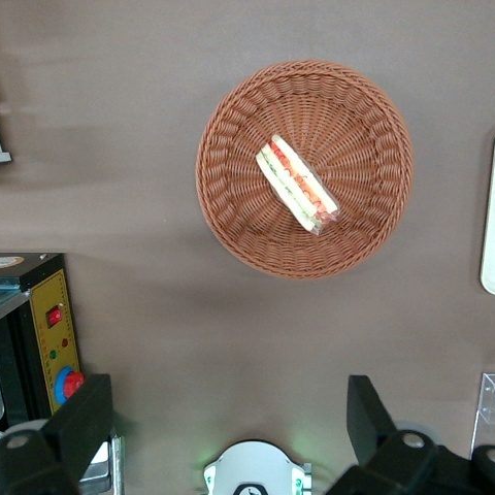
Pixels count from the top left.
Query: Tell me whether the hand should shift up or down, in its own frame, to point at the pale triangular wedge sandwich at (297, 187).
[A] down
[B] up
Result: B
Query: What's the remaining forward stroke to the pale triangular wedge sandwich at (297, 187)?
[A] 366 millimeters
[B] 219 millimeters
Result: A
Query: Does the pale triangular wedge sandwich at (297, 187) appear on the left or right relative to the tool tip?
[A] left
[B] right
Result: B
